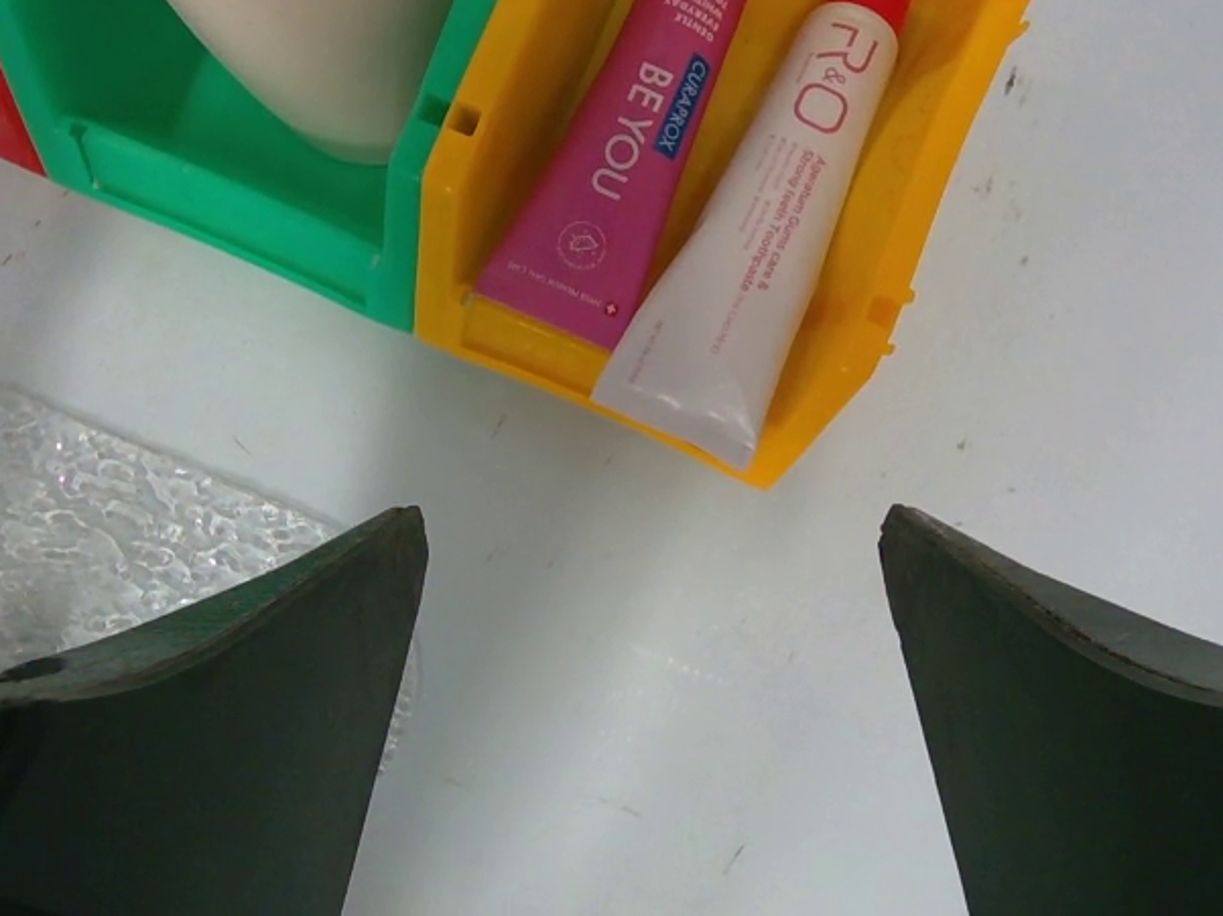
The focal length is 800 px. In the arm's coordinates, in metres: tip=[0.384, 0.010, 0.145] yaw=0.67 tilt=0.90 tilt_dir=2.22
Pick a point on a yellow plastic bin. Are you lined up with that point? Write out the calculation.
Yellow plastic bin: at (563, 3)
Spot straight below the gripper: (647, 486)
Gap right in the picture ≈ -0.021 m
Gap up in the picture ≈ 0.129 m
Picture right, in the arm's axes = (cos(yaw), sin(yaw)) = (cos(0.67), sin(0.67)) = (0.784, 0.621)
Picture up, in the arm's axes = (-sin(yaw), cos(yaw)) = (-0.621, 0.784)
Move = gap right × picture right + gap up × picture up = -0.021 × (0.784, 0.621) + 0.129 × (-0.621, 0.784) = (-0.097, 0.088) m
Goal = tip + move = (0.384, 0.010) + (-0.097, 0.088) = (0.287, 0.098) m
Length of the move = √((-0.097)² + 0.088²) = 0.131 m
Lined up (within 0.02 m)? 0.131 ≥ 0.02, so no
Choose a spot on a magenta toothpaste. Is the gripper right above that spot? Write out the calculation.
Magenta toothpaste: at (573, 260)
Spot straight below the gripper: (647, 486)
Gap right in the picture ≈ -0.020 m
Gap up in the picture ≈ 0.066 m
Picture right, in the arm's axes = (cos(yaw), sin(yaw)) = (cos(0.67), sin(0.67)) = (0.784, 0.621)
Picture up, in the arm's axes = (-sin(yaw), cos(yaw)) = (-0.621, 0.784)
Move = gap right × picture right + gap up × picture up = -0.020 × (0.784, 0.621) + 0.066 × (-0.621, 0.784) = (-0.057, 0.039) m
Goal = tip + move = (0.384, 0.010) + (-0.057, 0.039) = (0.327, 0.049) m
Length of the move = √((-0.057)² + 0.039²) = 0.069 m
Lined up (within 0.02 m)? 0.069 ≥ 0.02, so no
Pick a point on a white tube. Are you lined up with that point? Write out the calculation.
White tube: at (695, 368)
Spot straight below the gripper: (647, 486)
Gap right in the picture ≈ 0.014 m
Gap up in the picture ≈ 0.035 m
Picture right, in the arm's axes = (cos(yaw), sin(yaw)) = (cos(0.67), sin(0.67)) = (0.784, 0.621)
Picture up, in the arm's axes = (-sin(yaw), cos(yaw)) = (-0.621, 0.784)
Move = gap right × picture right + gap up × picture up = 0.014 × (0.784, 0.621) + 0.035 × (-0.621, 0.784) = (-0.011, 0.036) m
Goal = tip + move = (0.384, 0.010) + (-0.011, 0.036) = (0.373, 0.046) m
Length of the move = √((-0.011)² + 0.036²) = 0.038 m
Lined up (within 0.02 m)? 0.038 ≥ 0.02, so no
